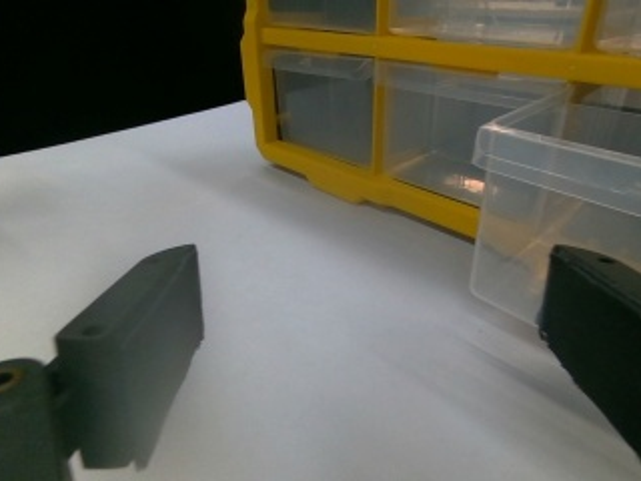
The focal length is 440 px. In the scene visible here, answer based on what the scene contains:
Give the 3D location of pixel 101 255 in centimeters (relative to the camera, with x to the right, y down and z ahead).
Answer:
(-14.1, 1.0, 28.4)

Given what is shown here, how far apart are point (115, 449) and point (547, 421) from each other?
159 millimetres

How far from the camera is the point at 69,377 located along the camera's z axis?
6.5cm

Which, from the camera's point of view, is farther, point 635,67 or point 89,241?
point 89,241

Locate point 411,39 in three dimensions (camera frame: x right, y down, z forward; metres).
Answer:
(0.054, -0.120, 0.256)

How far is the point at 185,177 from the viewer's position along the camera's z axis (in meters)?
0.391

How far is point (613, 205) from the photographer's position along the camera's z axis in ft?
0.417

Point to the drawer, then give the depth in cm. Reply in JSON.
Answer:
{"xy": [607, 189], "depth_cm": 12.8}

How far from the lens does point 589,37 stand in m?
0.191

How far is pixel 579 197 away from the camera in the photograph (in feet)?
0.437

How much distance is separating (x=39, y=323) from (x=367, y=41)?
0.816 ft

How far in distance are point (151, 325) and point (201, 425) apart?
117mm

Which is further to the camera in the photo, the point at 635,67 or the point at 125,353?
the point at 635,67

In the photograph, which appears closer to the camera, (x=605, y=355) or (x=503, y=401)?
(x=605, y=355)

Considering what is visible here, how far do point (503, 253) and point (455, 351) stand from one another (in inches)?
2.11

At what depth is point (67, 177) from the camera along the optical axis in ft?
1.326

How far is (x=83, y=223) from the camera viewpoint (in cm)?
32.3

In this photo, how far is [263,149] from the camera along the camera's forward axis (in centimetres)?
39.5
